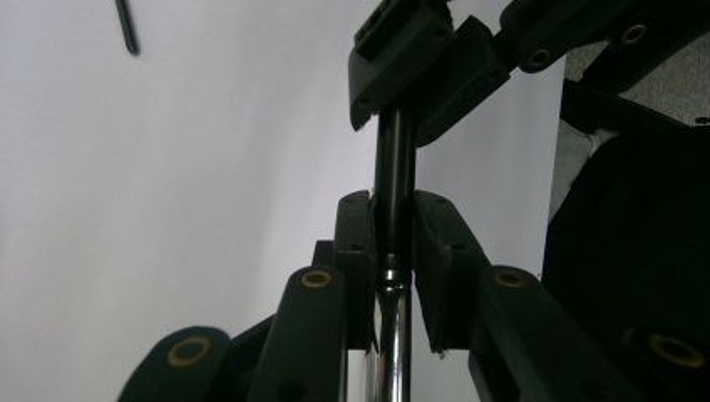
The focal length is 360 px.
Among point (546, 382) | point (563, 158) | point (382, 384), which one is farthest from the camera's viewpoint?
point (563, 158)

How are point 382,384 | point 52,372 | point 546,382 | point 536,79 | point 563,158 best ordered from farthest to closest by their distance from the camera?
1. point 563,158
2. point 536,79
3. point 52,372
4. point 382,384
5. point 546,382

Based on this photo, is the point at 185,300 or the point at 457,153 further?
the point at 457,153

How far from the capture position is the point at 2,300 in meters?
0.183

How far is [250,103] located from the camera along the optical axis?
0.211m

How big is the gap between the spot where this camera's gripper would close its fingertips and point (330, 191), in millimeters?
96

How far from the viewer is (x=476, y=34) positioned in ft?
0.340

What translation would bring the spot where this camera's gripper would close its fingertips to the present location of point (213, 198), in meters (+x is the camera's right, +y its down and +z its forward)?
(-0.088, -0.009, 0.086)

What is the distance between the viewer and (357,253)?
0.236 feet

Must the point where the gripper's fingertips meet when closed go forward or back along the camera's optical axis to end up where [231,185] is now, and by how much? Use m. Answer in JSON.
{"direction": "forward", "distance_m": 0.089}

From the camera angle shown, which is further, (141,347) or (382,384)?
(141,347)

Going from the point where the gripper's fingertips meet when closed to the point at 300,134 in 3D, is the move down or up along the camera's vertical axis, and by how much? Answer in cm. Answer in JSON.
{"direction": "up", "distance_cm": 4.5}

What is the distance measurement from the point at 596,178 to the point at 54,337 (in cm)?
42.6

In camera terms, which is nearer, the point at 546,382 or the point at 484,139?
the point at 546,382

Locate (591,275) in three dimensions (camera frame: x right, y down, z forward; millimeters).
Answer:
(174, 55, 266)

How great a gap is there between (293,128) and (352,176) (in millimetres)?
44

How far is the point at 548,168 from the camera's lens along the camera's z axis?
0.218 metres

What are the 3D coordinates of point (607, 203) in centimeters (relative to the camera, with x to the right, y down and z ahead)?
(21.3, 0.2, 30.7)

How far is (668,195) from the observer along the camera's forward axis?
25.7cm

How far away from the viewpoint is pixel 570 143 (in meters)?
0.409

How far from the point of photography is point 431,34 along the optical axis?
3.01 inches

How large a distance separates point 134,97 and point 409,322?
202mm

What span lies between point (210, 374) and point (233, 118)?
7.10 inches

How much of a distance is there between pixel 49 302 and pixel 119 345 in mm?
43

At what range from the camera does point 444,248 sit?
2.89 inches

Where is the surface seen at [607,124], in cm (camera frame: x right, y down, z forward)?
(35.9, -10.9, 51.6)

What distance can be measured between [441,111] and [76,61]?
0.222 m
